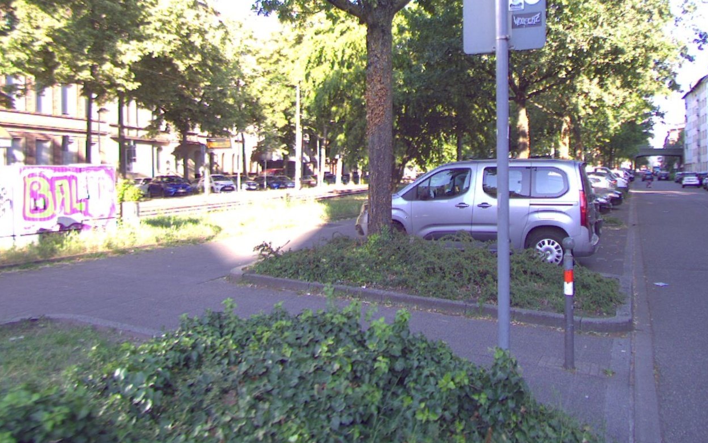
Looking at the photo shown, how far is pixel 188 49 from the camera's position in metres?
28.2

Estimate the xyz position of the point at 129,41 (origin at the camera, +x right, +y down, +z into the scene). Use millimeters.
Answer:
(-9615, -7396, 23817)

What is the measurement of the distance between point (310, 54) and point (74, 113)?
23.6 meters

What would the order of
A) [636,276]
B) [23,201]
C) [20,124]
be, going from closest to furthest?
[636,276] < [23,201] < [20,124]

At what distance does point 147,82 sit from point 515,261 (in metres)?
27.6

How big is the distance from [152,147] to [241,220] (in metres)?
39.4

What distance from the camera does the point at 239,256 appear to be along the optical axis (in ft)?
31.9

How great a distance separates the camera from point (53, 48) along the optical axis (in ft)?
67.5

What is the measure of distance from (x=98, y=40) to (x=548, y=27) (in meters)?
25.9

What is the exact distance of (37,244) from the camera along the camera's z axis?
9.22m

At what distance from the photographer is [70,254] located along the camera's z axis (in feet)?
30.5

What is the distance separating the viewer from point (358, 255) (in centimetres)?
793

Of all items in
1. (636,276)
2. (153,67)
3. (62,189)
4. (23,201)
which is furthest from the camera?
(153,67)

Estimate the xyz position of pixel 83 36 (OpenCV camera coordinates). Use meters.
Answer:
(-10.68, -7.03, 22.04)

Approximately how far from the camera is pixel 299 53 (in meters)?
27.2

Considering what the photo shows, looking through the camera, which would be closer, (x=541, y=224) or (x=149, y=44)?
(x=541, y=224)

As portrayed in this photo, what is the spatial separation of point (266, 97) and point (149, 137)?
9448 millimetres

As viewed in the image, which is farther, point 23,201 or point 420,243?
point 23,201

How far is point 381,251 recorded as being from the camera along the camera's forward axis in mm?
7942

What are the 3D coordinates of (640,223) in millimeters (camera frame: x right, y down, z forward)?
(9308, 43, 18235)

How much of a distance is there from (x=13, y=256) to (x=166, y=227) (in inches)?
126

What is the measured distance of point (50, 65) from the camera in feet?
72.8

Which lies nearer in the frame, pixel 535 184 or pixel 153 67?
pixel 535 184
